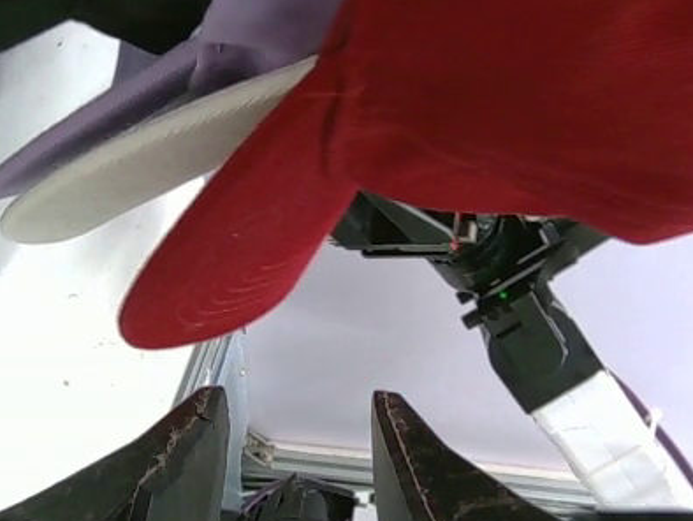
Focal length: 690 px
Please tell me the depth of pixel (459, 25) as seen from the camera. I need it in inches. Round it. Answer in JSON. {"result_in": 4}
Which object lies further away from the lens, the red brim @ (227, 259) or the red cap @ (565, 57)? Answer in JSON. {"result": "red brim"}
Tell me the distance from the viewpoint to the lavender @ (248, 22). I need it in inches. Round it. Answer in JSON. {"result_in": 4}
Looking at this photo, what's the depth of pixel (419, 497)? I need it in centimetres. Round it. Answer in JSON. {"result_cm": 8}
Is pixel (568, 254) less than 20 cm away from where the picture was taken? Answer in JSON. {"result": false}
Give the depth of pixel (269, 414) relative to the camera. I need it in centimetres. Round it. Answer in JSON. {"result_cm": 86}
